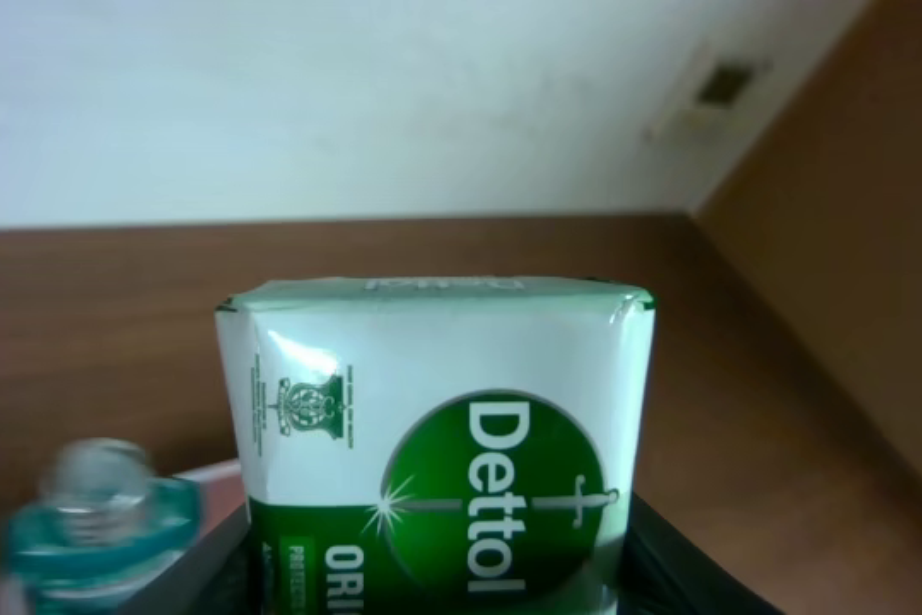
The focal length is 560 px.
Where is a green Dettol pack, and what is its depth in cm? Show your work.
Pixel: (436, 393)
Endpoints: (238, 445), (636, 445)
Size in pixels = 636 − 238 = 398 px
Real size ≈ 5.1 cm
Distance = focal length × real size ÷ size in pixels = 560 × 5.1 ÷ 398 = 7.2 cm
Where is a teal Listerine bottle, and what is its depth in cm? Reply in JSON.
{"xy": [106, 530], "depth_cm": 20.9}
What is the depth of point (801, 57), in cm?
72.1
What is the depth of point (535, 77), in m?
0.569
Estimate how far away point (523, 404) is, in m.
0.068
